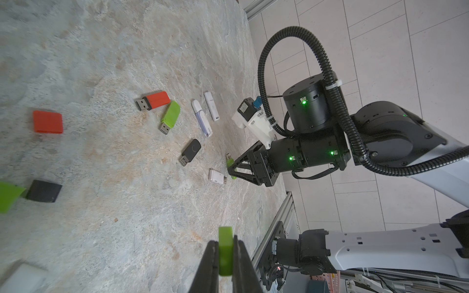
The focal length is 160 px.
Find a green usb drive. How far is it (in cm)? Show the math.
Location: (171, 114)
Endpoints: (162, 132), (177, 103)
Span in the image = sqrt((177 - 162)^2 + (132 - 103)^2) = 33 px
True span: about 5.1 cm
Distance = focal length * true span / span in the image = 160 * 5.1 / 33 = 24.7 cm
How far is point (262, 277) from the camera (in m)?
0.379
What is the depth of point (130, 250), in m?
0.175
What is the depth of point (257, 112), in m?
0.299
